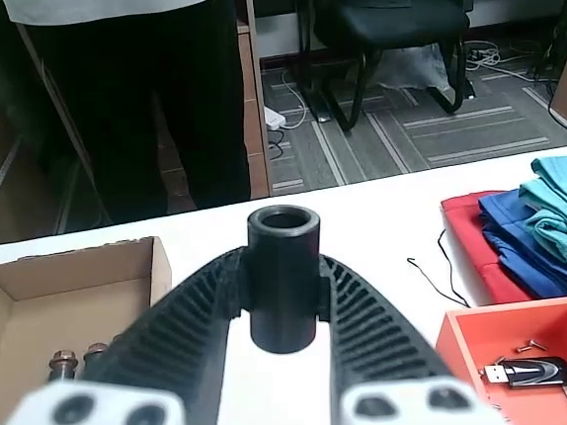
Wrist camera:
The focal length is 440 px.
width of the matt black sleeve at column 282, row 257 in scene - 21 millimeters
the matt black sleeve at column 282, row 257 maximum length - 48 millimeters
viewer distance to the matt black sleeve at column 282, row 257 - 127 millimeters
